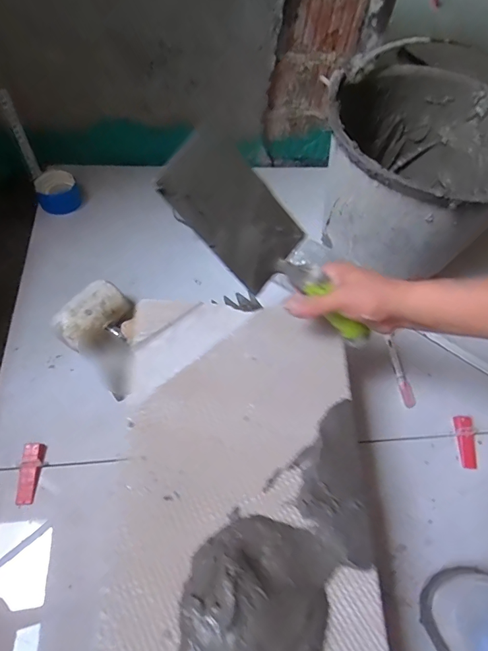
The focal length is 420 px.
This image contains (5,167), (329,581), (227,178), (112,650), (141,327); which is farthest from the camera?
(5,167)

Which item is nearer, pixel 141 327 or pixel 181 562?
pixel 181 562

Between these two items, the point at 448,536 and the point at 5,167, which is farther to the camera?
the point at 5,167

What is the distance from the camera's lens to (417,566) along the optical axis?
51.3 centimetres

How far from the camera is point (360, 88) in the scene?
2.276 feet

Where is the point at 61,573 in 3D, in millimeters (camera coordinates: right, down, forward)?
(-213, 288, 488)

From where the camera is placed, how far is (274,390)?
472 millimetres

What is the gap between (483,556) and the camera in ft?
1.72

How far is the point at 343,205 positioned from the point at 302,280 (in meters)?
0.25

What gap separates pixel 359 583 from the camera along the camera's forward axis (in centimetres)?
38.2

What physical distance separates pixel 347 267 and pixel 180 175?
0.20m

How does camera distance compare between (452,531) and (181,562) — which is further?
(452,531)

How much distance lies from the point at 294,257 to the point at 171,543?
0.44 m

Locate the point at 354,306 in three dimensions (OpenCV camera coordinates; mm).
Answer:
(113, -20, 428)

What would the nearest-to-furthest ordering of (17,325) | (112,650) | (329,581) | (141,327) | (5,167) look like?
(112,650), (329,581), (141,327), (17,325), (5,167)

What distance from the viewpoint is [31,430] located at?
56.4cm

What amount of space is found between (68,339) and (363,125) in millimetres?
609

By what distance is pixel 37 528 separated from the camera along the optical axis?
50.8 cm

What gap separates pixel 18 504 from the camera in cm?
51.6

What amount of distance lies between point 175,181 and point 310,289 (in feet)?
0.58

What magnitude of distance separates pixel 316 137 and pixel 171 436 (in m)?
0.68

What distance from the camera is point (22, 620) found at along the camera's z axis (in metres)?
0.46

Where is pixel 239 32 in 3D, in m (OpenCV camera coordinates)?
(-0.008, -0.473, 0.678)
